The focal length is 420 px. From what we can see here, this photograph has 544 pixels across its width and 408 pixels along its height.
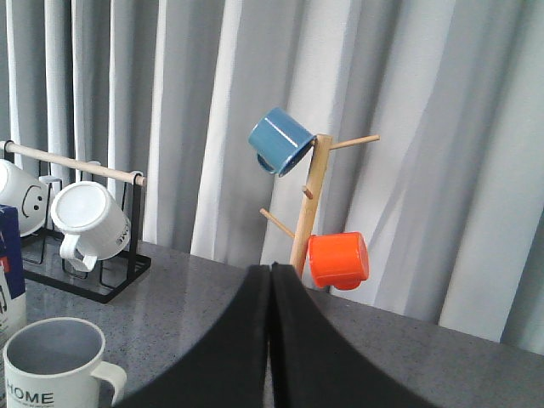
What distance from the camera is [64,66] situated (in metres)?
0.754

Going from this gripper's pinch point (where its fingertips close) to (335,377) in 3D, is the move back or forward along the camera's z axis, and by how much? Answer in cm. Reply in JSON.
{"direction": "back", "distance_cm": 5.5}

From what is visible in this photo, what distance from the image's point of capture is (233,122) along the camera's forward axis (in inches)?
27.34

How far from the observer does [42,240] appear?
73.5cm

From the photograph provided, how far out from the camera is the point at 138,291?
2.119 ft

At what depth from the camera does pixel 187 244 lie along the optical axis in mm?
812

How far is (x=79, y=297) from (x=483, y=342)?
0.622 meters

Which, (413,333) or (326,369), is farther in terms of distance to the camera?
(413,333)

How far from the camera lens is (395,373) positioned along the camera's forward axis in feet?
1.857

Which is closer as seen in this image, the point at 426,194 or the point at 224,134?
the point at 426,194

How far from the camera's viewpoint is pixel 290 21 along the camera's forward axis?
2.169 feet

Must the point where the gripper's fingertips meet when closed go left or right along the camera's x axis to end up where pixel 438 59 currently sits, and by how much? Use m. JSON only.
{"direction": "right", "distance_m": 0.228}

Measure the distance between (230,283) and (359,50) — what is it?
0.428m

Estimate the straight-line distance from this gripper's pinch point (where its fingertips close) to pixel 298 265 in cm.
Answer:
48.8

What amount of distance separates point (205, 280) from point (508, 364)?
482mm

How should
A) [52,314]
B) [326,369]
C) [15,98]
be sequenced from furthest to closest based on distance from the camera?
1. [15,98]
2. [52,314]
3. [326,369]

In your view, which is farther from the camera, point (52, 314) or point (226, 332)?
point (52, 314)

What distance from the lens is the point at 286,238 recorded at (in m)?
0.738

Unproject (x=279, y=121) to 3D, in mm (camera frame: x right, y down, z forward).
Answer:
(13, -95, 543)

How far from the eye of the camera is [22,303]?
0.454 metres

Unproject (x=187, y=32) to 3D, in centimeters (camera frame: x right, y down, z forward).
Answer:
(-13.4, -26.4, 68.8)

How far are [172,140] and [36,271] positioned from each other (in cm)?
29.8

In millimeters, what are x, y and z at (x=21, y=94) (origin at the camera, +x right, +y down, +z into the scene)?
(-456, -183, 779)

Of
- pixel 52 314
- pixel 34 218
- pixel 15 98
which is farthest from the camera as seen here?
pixel 15 98

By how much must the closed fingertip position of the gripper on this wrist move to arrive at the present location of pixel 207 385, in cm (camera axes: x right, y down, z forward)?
(-1.2, -0.4, -5.5)

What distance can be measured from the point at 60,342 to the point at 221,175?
1.223 ft

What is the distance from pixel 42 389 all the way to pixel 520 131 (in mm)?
633
